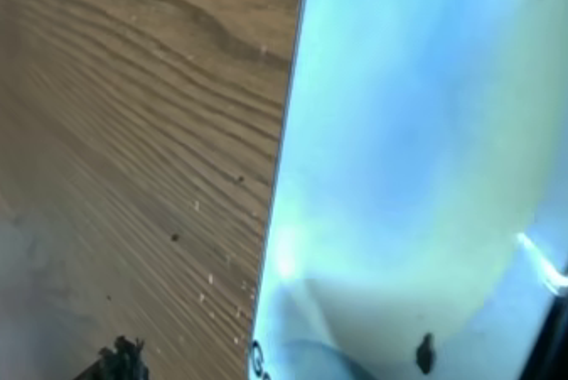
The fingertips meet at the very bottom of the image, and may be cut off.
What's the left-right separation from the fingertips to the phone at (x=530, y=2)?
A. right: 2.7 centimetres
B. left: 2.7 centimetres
A

